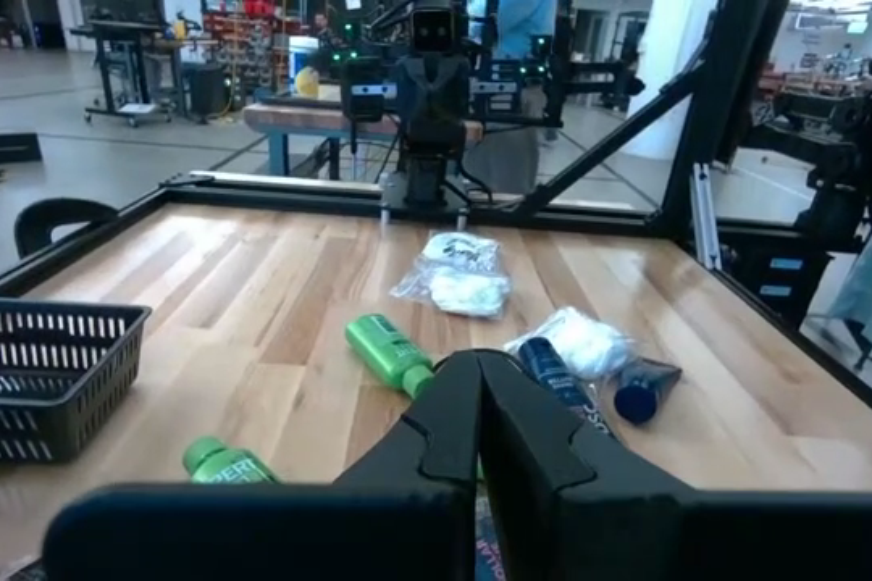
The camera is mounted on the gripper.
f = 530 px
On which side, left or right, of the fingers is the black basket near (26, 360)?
left
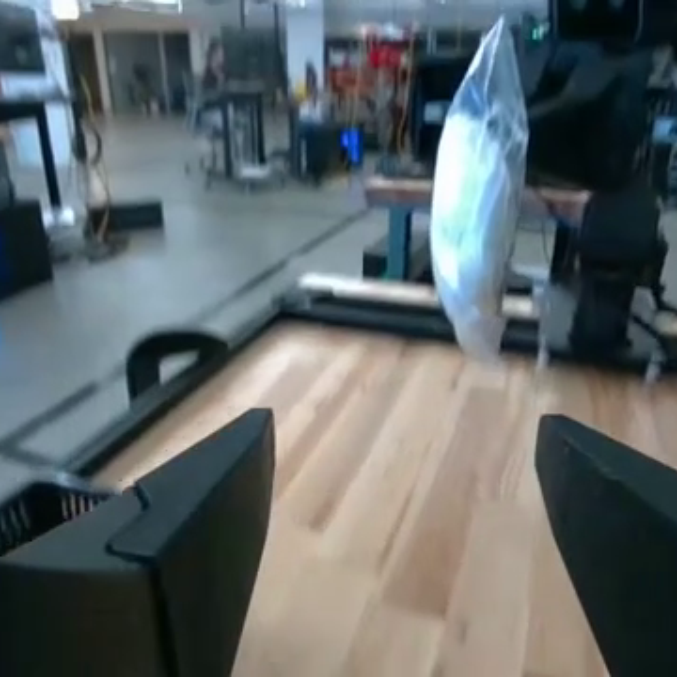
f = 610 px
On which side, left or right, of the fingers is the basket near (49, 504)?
left
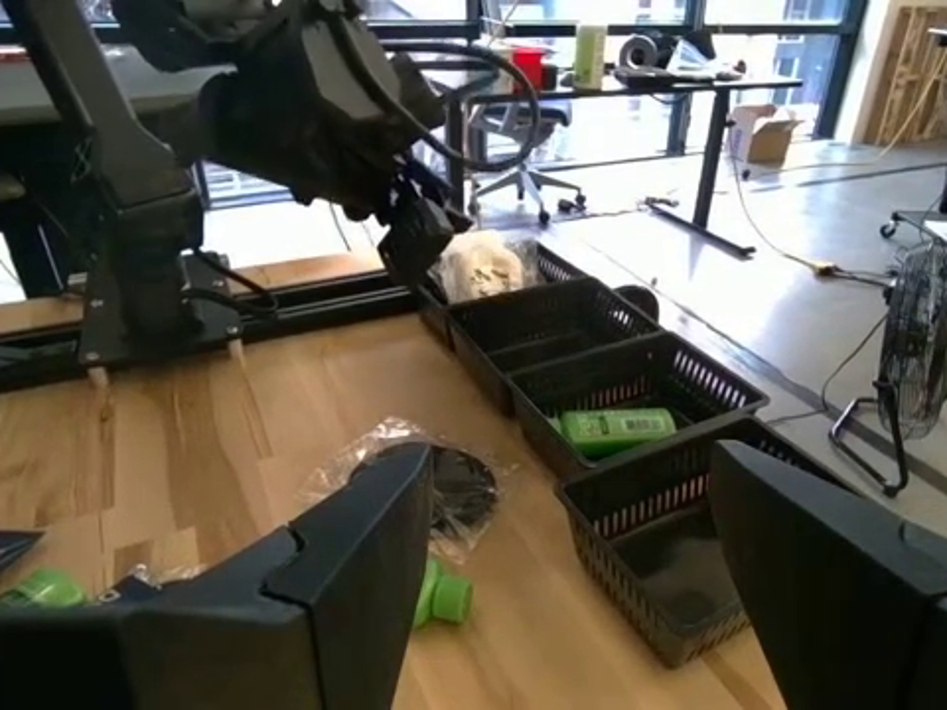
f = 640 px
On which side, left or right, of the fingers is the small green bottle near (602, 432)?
right
